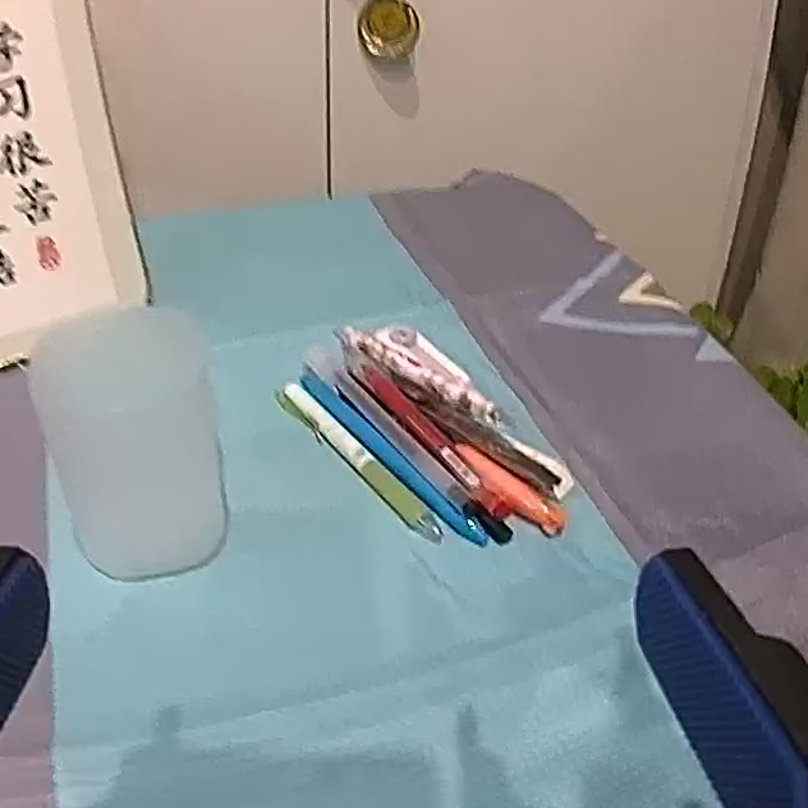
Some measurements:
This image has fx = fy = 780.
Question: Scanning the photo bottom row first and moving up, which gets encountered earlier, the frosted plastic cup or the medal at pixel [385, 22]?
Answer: the frosted plastic cup

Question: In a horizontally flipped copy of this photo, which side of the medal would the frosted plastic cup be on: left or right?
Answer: right

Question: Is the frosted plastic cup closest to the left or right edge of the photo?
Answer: left

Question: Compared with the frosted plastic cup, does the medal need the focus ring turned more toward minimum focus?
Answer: no

